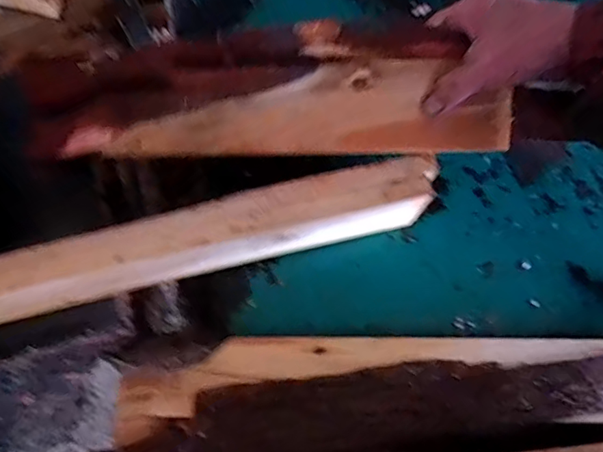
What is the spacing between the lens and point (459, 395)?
0.393 m

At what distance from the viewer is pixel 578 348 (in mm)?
433

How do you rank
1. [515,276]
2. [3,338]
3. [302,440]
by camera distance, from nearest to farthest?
1. [302,440]
2. [3,338]
3. [515,276]

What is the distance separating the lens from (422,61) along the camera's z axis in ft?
1.361

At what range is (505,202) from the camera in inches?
19.73

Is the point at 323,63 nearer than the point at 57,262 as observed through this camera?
No

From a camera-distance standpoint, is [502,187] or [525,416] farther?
[502,187]

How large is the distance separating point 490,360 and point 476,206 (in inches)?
5.95

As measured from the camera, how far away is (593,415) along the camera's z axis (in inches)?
15.24

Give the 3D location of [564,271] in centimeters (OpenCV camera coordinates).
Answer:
(24.3, 4.2, 47.8)

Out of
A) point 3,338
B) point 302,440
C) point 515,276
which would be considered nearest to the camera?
point 302,440

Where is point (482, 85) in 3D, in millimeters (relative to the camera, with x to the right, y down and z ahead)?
(139, -108, 399)

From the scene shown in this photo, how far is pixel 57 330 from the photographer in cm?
44.3

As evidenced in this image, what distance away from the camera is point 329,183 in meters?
0.423

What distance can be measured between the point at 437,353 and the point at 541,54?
0.245m

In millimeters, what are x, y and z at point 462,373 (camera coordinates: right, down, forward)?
(128, 117, 408)

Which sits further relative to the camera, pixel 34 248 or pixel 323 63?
pixel 323 63

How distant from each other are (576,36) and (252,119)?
0.249m

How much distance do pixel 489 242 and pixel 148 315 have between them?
328 mm

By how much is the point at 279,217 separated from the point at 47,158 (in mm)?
257

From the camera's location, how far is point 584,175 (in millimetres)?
509

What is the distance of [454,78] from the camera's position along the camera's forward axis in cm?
40.6

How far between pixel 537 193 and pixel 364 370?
0.807 ft
